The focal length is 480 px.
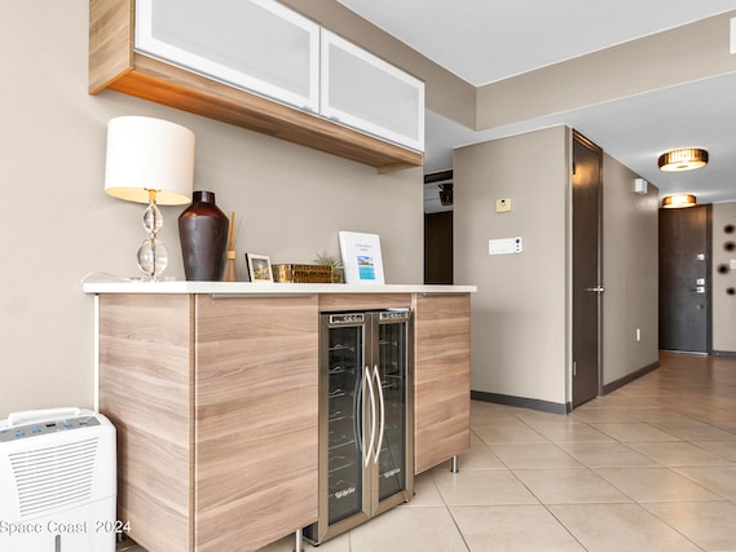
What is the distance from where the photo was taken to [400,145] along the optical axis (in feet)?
8.92

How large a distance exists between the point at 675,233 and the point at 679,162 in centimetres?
349

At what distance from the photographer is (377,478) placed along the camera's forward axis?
6.75ft

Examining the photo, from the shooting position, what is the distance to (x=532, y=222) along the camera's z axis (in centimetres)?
400

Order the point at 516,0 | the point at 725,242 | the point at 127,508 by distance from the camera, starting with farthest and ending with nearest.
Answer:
the point at 725,242
the point at 516,0
the point at 127,508

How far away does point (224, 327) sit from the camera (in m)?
1.48

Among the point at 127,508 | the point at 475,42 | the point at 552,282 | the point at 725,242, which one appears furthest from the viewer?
the point at 725,242

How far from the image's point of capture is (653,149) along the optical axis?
456cm

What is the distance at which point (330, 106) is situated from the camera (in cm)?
227

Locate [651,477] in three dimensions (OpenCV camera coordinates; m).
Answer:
(1.48, 1.06, 2.56)

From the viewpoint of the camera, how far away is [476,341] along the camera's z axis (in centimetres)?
430

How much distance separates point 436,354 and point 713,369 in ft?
17.7

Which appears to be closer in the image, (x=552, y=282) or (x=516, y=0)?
(x=516, y=0)

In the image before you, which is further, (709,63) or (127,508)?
(709,63)

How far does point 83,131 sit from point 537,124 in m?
3.22

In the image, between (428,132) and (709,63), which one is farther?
(428,132)

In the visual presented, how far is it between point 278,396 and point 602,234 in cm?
390

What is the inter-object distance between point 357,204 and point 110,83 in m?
1.50

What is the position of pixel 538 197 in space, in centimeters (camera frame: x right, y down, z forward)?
(139, -64, 396)

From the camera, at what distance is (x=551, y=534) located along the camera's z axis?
196 centimetres

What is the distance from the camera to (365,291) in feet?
6.59

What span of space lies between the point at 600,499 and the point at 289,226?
6.56 feet

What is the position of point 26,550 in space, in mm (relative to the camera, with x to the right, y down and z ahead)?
(-978, 785, 1373)
